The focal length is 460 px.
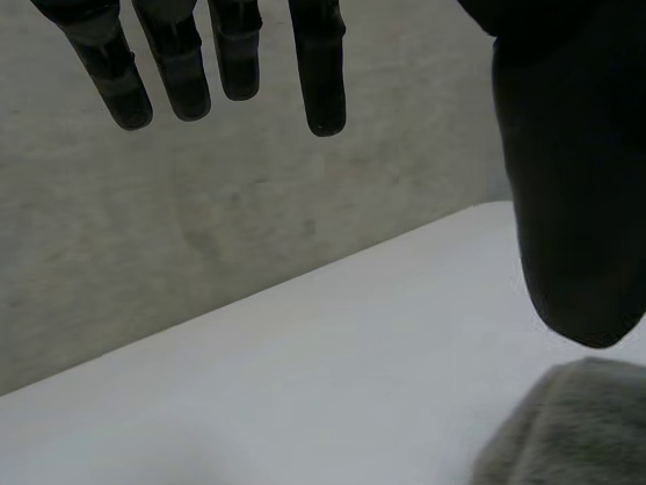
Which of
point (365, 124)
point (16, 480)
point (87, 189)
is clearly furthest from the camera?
point (365, 124)

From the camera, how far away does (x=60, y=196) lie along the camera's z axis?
22.02 inches

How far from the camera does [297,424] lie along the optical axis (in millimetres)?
385

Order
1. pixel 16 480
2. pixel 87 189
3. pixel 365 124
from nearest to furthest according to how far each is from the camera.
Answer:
1. pixel 16 480
2. pixel 87 189
3. pixel 365 124

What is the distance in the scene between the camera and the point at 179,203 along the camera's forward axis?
639mm

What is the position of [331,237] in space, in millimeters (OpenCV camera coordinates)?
(14, -9, 784)

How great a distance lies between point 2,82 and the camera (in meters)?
0.517

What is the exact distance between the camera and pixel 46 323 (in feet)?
1.858

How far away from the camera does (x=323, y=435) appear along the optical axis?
1.195 feet

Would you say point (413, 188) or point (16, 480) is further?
point (413, 188)

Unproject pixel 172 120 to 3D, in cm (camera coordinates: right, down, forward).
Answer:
(-20.5, -16.7, 62.0)

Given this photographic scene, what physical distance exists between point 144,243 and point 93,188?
0.095 m

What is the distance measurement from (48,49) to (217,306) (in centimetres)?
39.5

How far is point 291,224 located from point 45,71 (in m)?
0.386

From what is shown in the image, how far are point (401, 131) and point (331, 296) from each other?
37.2cm

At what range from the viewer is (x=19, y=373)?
0.555 meters

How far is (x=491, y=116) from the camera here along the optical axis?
0.976 meters

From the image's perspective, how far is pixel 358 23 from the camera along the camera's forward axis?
76.7 centimetres

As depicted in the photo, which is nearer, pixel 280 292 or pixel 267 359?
pixel 267 359

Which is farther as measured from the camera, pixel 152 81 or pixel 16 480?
pixel 152 81

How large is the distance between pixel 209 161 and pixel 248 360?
0.299 m

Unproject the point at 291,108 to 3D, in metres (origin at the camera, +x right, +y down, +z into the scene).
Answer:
(-0.049, -0.211, 0.718)

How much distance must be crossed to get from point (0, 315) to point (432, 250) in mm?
604
